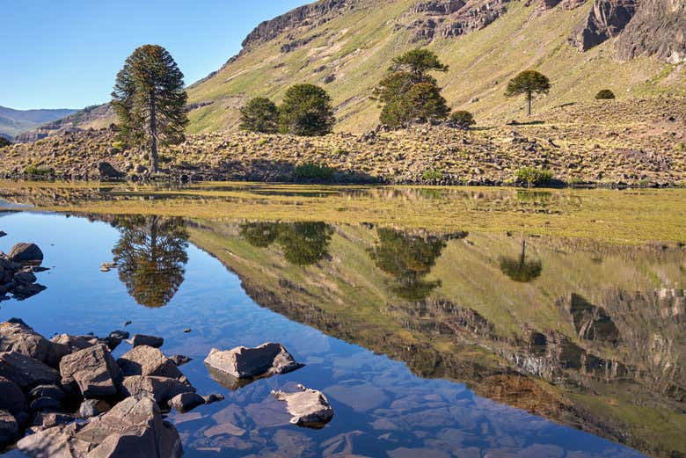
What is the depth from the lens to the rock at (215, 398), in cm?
784.8
